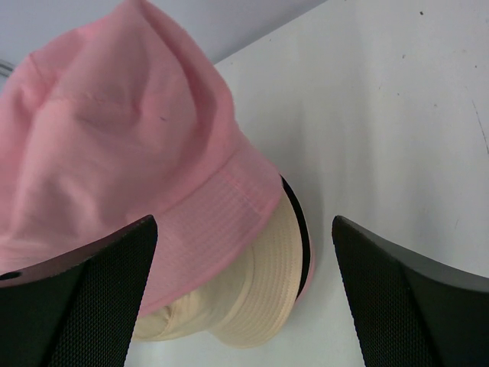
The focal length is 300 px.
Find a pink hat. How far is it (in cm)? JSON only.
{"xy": [119, 131], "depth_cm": 22.0}
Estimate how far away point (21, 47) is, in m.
0.700
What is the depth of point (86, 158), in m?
0.205
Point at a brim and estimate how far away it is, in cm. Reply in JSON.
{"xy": [260, 311], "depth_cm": 33.1}
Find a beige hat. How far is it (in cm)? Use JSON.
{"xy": [245, 305], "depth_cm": 32.5}
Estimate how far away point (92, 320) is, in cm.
8.8
